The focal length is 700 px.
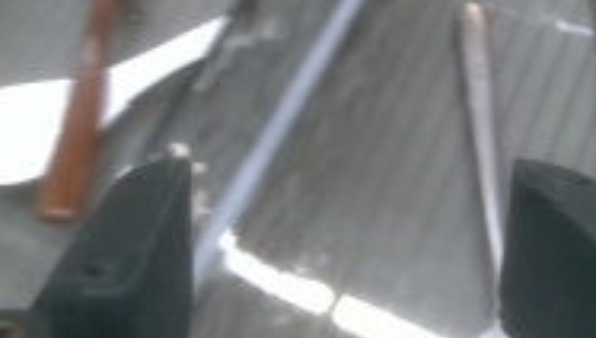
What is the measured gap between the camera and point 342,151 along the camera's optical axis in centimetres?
25.8

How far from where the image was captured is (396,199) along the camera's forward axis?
10.09 inches

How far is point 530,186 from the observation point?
0.303 feet

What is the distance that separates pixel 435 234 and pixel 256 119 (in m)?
0.077

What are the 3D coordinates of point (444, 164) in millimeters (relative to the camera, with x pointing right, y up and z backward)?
(55, 2, -261)

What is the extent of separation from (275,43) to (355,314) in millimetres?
97

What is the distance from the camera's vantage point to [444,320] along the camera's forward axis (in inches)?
9.35

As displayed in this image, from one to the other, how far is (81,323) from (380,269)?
0.185 metres

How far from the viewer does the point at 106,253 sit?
76mm

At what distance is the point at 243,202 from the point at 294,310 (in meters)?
0.078

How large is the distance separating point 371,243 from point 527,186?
15.9 centimetres

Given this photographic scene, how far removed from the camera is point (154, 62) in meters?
0.268

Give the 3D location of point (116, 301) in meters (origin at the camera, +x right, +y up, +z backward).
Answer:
(-0.018, -0.013, -0.069)

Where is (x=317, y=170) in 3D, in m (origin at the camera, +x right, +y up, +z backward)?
(0.006, -0.001, -0.231)

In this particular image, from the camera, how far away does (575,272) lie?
0.082 metres

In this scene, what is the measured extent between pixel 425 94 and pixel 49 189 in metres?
0.145

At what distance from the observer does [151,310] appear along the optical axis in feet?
0.249

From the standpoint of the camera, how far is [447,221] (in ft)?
0.826
